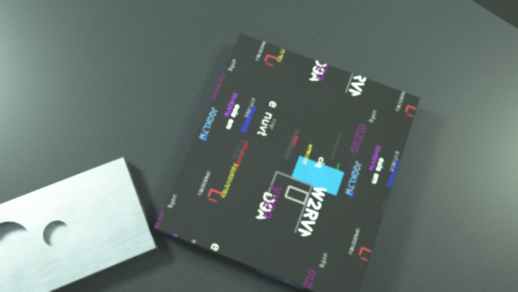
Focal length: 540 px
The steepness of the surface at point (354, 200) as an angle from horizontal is 0 degrees.
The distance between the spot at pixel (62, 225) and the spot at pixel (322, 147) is 27.8 cm.
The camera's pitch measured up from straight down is 17 degrees.
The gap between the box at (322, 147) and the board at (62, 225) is 0.5 cm.
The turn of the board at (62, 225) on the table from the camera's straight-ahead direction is 63 degrees.
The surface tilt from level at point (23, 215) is 0 degrees.
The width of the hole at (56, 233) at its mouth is 2.7 cm.
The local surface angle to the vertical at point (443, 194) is 90 degrees.
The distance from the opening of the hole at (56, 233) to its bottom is 0.6 cm.
